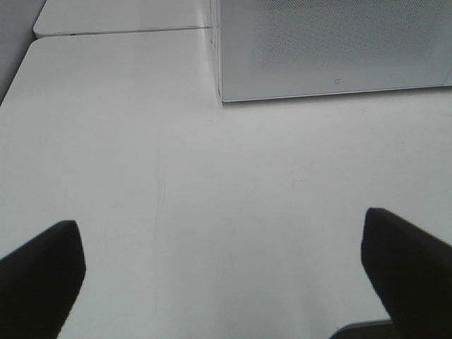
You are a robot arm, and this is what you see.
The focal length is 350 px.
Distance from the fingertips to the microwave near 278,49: 39.0 centimeters.
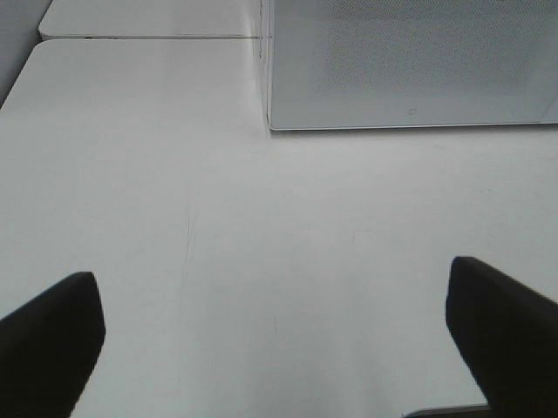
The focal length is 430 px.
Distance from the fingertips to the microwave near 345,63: 38.6 centimeters.
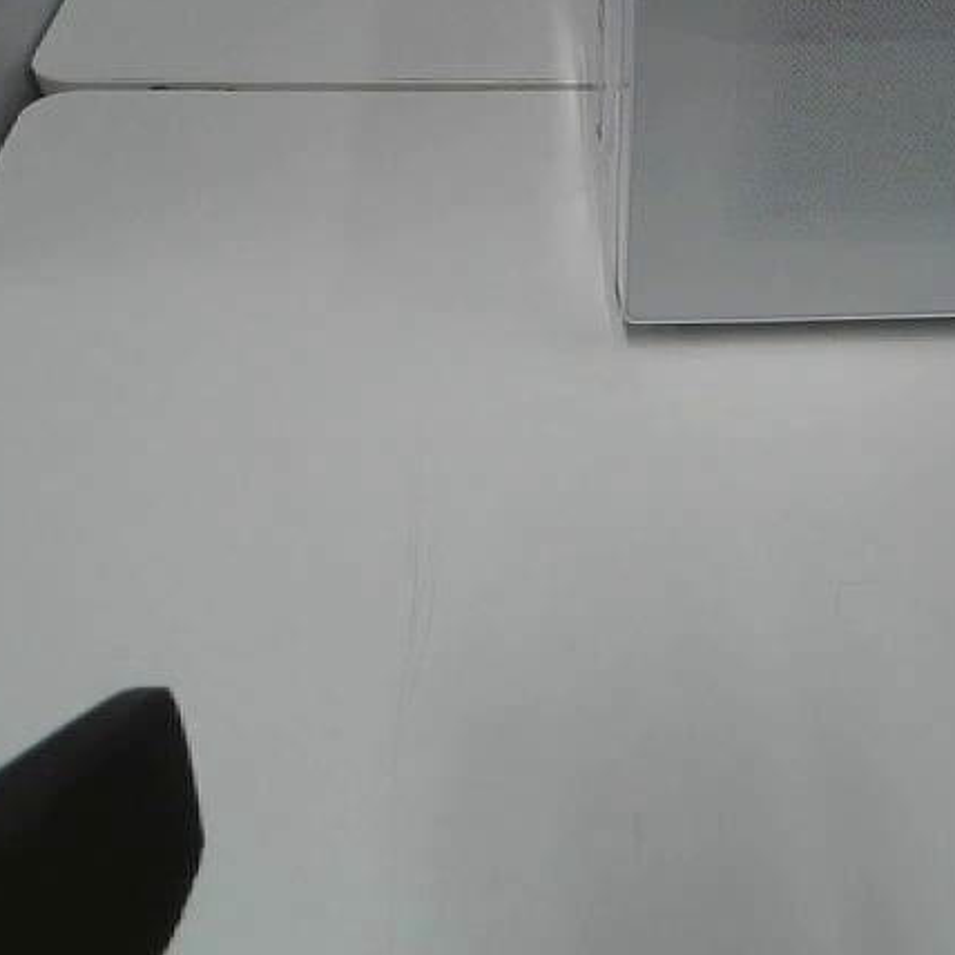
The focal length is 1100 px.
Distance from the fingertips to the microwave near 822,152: 38.7 centimeters.
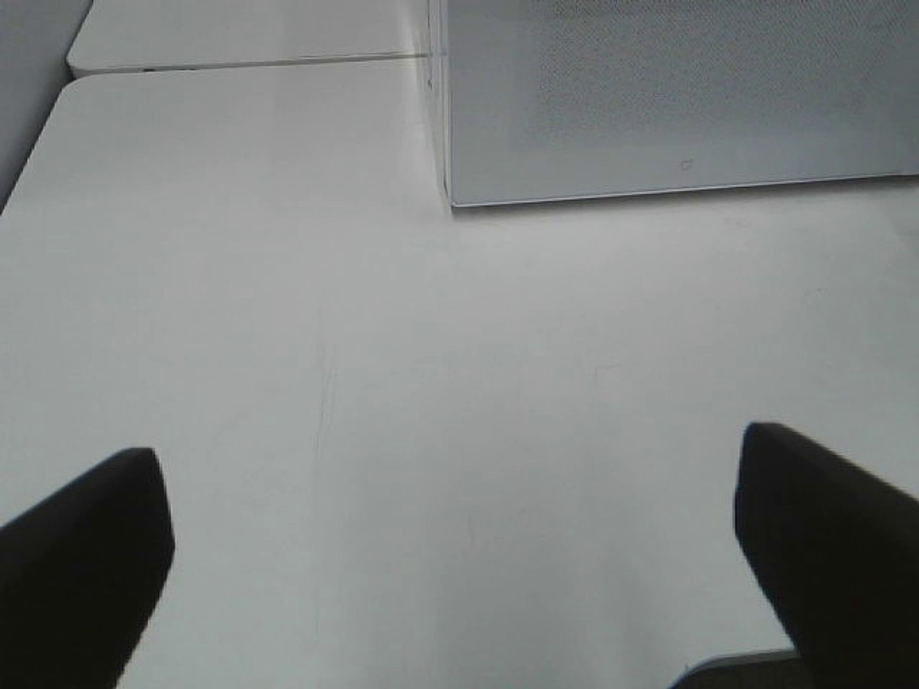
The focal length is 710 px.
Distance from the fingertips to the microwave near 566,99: 38.9 centimeters.
